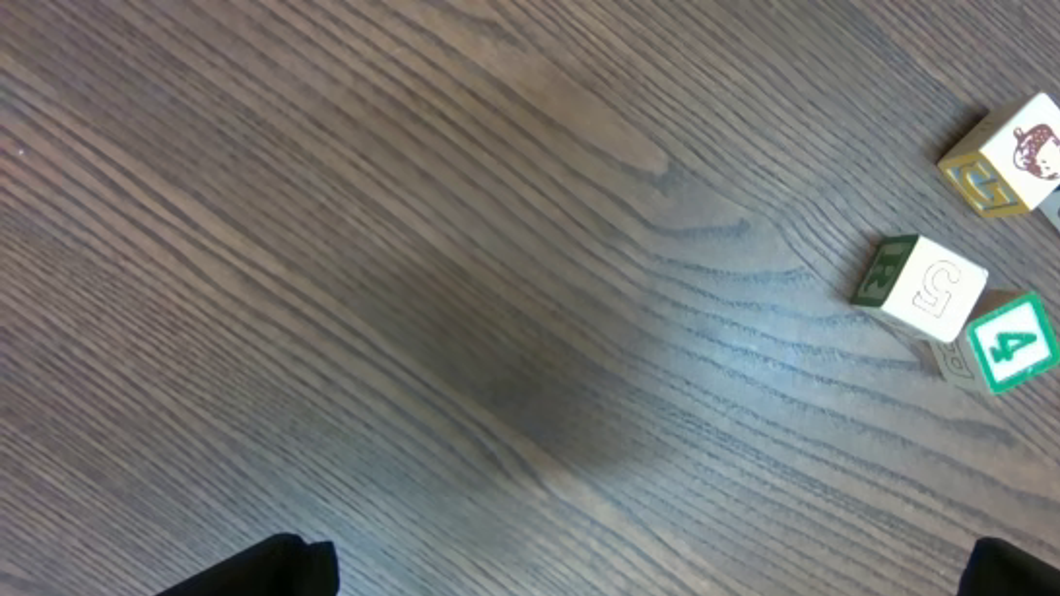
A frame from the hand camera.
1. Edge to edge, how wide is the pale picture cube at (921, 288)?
About 3.9 cm across.
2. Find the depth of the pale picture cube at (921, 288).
The camera is 22.5 cm from the pale picture cube at (921, 288).
